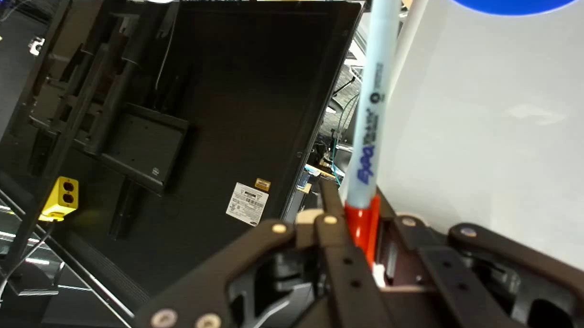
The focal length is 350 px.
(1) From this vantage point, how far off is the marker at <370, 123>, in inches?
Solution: 5in
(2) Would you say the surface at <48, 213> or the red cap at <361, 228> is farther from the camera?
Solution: the surface at <48, 213>
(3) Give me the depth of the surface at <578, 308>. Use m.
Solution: 0.09m
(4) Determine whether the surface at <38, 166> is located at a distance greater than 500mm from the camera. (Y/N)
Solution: Y
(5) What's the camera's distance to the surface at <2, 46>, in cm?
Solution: 349cm
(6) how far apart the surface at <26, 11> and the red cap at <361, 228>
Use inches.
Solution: 184in
